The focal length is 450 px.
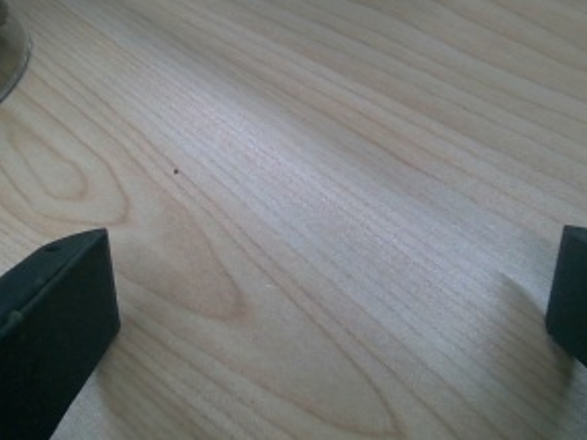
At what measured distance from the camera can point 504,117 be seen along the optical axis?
0.120 meters

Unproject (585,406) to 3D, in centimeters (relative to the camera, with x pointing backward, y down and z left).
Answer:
(-8.9, 3.7, -5.8)

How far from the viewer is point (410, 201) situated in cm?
10.9

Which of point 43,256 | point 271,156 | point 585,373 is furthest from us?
point 271,156

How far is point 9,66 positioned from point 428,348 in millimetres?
133

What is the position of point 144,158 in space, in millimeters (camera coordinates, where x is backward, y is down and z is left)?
(-114, -16, 39)

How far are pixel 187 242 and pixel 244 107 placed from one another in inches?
1.65

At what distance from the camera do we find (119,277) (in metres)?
0.100

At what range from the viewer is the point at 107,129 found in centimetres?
11.8

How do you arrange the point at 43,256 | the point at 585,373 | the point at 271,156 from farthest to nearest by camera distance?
1. the point at 271,156
2. the point at 585,373
3. the point at 43,256

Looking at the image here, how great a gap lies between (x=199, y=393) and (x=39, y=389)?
3.5 centimetres

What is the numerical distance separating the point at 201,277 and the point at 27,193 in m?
0.051

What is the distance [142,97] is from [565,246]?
108 mm

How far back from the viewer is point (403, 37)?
0.133 metres

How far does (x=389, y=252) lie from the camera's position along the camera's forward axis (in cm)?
10.3

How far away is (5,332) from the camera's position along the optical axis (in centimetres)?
5.4

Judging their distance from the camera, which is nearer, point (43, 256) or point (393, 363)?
point (43, 256)

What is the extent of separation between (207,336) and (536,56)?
0.121 m

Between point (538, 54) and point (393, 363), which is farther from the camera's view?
point (538, 54)

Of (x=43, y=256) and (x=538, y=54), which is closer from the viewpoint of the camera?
(x=43, y=256)

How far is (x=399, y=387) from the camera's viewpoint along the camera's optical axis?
0.090m

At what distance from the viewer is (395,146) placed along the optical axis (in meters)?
0.116

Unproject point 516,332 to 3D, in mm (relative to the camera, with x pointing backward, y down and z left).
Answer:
(-95, 24, -47)
